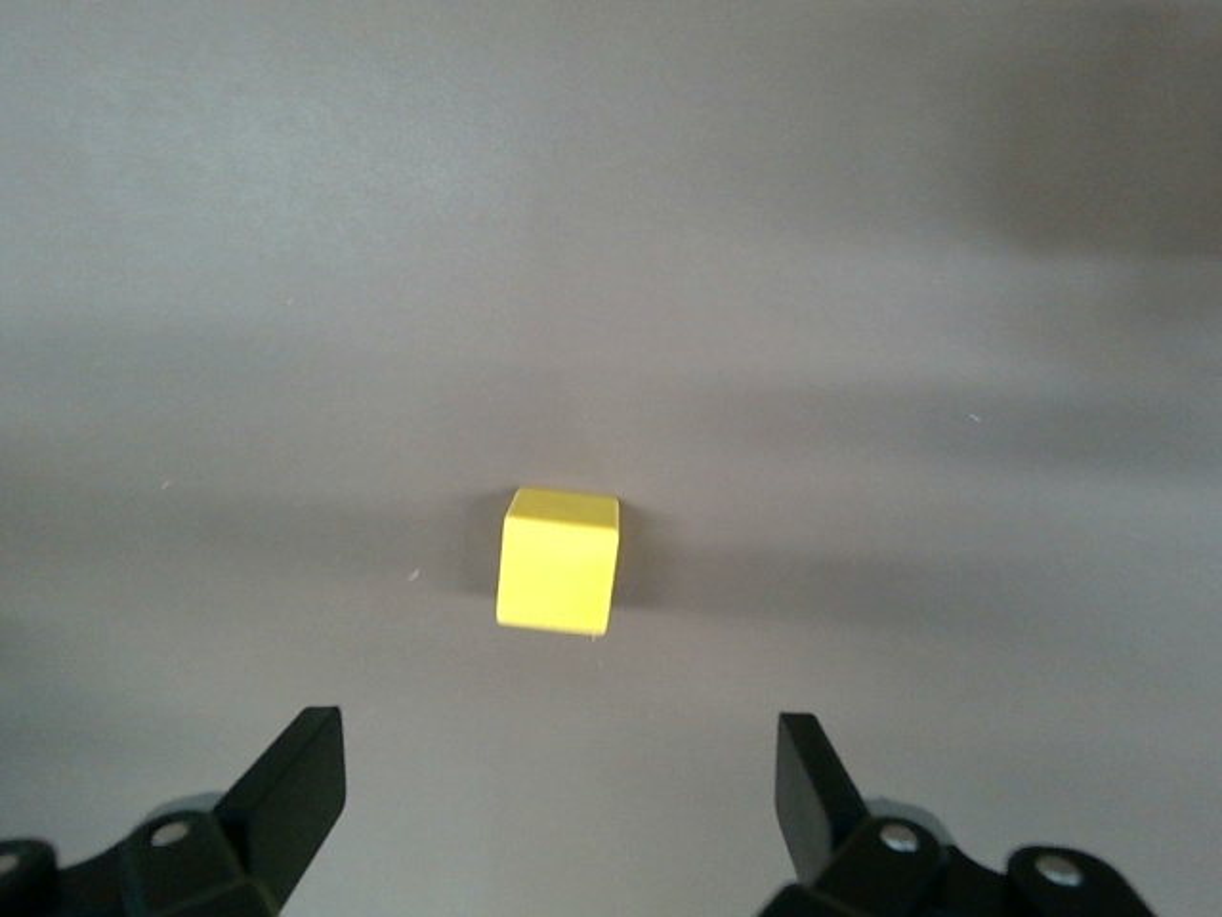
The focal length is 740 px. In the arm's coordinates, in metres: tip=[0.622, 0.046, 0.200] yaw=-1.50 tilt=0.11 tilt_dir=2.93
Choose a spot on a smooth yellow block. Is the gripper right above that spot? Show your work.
Smooth yellow block: at (562, 535)
Spot straight below the gripper: (600, 502)
Offset right in the image: about -0.016 m
Offset up in the image: about -0.008 m
Image right, in the arm's axes = (cos(yaw), sin(yaw)) = (cos(-1.50), sin(-1.50)) = (0.071, -0.997)
Image up, in the arm's axes = (-sin(yaw), cos(yaw)) = (0.997, 0.071)
Move = offset right * image right + offset up * image up = -0.016 * (0.071, -0.997) + (-0.008) * (0.997, 0.071) = (-0.009, 0.015) m
Target = tip + move = (0.622, 0.046) + (-0.009, 0.015) = (0.613, 0.061) m
Length of the move = sqrt((-0.009)^2 + 0.015^2) = 0.017 m
Lined up (within 0.02 m)? 0.017 < 0.02, so yes
